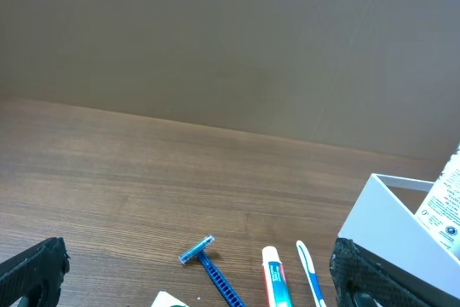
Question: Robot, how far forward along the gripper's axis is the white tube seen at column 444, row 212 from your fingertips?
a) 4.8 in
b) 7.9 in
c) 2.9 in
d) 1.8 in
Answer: a)

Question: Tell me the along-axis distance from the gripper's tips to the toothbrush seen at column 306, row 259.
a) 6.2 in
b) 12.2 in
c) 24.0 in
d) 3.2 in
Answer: a)

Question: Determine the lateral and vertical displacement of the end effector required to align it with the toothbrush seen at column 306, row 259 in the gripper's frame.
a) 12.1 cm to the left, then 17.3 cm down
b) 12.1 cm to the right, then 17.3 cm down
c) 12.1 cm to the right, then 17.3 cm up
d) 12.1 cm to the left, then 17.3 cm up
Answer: b)

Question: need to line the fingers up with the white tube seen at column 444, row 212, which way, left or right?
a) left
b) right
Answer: b)

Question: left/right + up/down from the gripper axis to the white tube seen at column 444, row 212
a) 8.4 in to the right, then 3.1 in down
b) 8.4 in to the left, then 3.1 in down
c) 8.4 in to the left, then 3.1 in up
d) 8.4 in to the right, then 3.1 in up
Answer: a)

